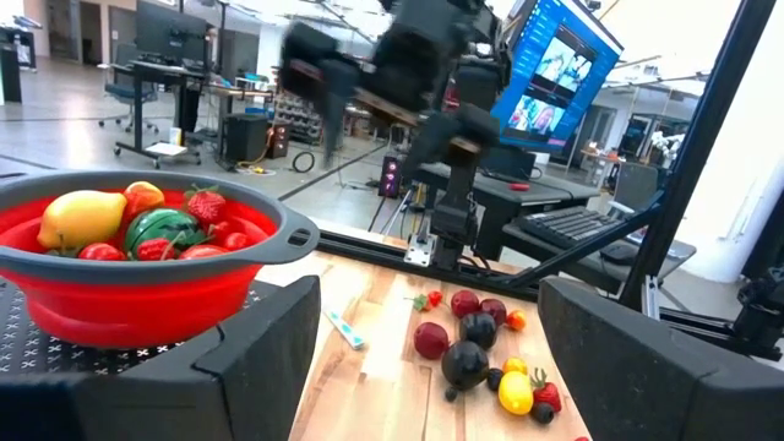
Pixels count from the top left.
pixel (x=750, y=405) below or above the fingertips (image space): below
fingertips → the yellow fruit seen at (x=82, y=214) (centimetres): 30
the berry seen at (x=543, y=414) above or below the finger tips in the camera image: below
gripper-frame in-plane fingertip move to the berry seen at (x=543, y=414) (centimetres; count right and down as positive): 16, 31
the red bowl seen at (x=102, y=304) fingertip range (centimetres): 20
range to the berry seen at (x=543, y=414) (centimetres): 46
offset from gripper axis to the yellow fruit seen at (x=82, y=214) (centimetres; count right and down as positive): -24, 4
